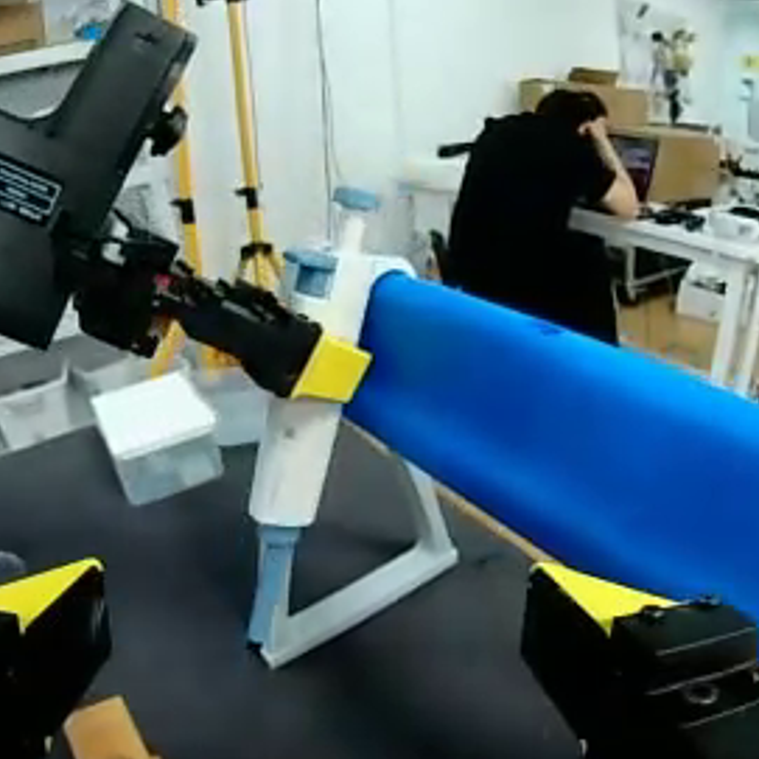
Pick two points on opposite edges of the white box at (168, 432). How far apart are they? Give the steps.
Actual size ≈ 10.6 cm
Edge pixels: (109, 455), (214, 415)
Size in the image = √((214 - 109)² + (455 - 415)²) = 112 px
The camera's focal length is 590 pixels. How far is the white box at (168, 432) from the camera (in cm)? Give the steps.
Depth = focal length × actual size / size in the image = 590 × 10.6 / 112 = 55.8 cm
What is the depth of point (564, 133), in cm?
147.0
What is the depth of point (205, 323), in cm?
18.8
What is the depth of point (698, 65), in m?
3.843
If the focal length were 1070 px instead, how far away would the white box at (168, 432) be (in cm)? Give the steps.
Depth = focal length × actual size / size in the image = 1070 × 10.6 / 112 = 101.3 cm
